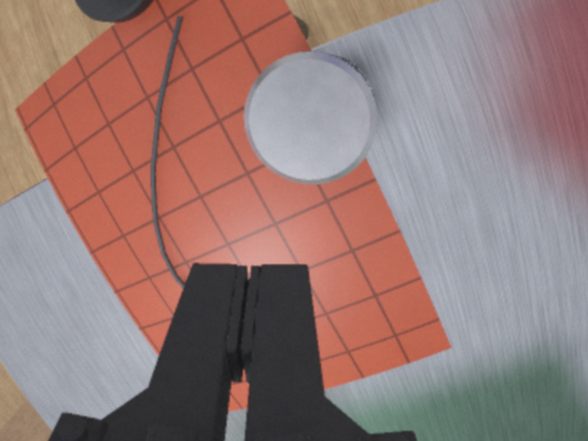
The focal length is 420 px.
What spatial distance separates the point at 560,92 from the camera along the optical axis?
0.287 meters

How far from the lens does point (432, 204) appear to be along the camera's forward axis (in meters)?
0.341

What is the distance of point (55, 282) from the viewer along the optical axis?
0.449 meters

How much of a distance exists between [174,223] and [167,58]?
15.0cm

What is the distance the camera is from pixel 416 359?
398 mm

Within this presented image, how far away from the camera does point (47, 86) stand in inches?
14.10

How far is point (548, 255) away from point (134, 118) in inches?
15.61

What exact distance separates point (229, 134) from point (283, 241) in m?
0.104

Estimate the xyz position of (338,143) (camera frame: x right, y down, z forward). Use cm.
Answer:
(2.4, -4.1, 22.4)

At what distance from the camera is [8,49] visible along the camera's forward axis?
1333mm

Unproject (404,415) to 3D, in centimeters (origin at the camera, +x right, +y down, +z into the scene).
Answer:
(12.2, 22.0, 43.1)

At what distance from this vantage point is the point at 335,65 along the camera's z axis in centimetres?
20.9

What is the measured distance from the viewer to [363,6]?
110.5 cm
